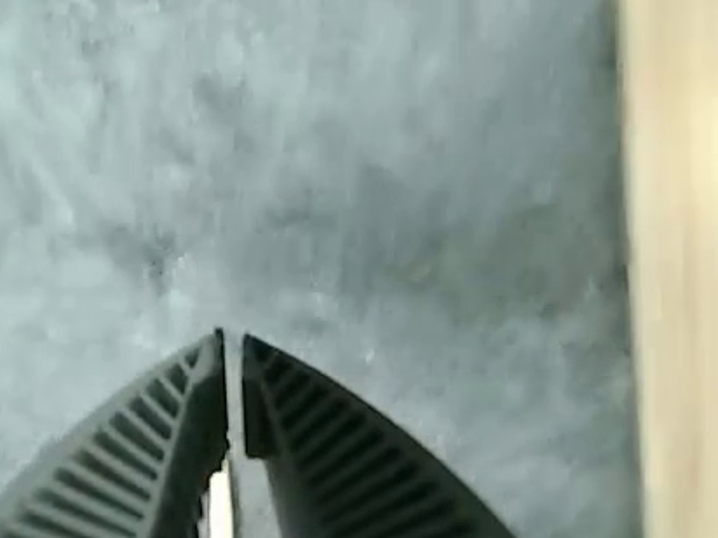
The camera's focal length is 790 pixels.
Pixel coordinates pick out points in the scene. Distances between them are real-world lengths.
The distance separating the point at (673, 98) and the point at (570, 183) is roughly 25 millimeters.
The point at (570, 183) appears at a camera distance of 169 millimeters.
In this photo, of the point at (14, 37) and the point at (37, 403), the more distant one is the point at (37, 403).
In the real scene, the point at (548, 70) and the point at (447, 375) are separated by 67 millimeters, point to point.
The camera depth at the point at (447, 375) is 177 millimeters.
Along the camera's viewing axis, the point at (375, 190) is 161 millimeters out.
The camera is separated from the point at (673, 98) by 162 millimeters.
